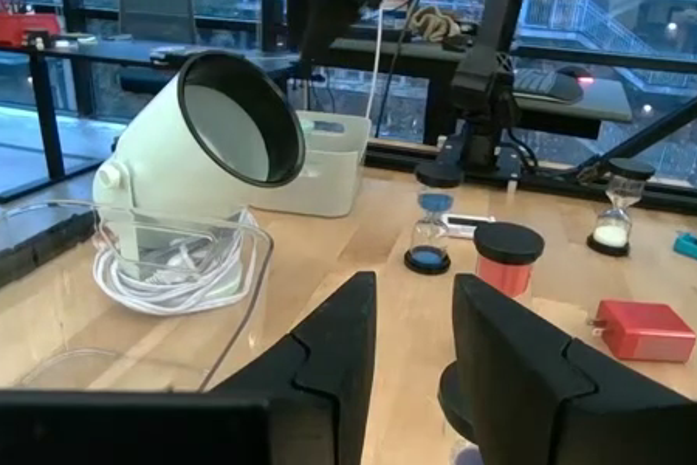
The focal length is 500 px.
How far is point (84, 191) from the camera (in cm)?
282.7
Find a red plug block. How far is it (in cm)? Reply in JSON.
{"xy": [648, 334], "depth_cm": 37.2}
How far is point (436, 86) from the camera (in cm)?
114.0
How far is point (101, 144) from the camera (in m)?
3.502
